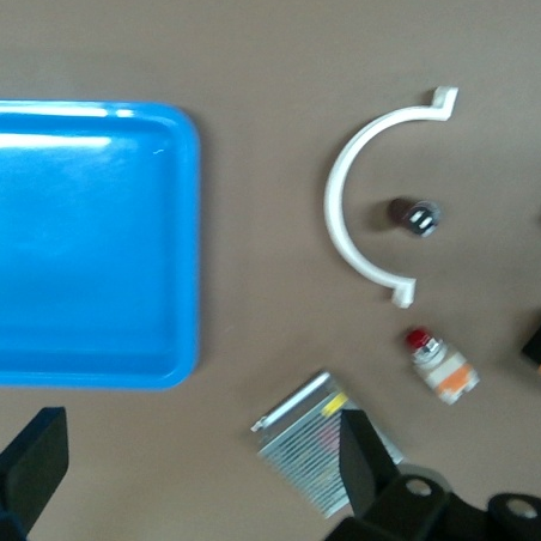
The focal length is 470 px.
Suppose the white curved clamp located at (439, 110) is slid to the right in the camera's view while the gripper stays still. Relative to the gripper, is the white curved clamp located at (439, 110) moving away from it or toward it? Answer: away from it
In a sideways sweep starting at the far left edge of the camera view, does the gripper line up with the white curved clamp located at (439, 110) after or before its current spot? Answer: after
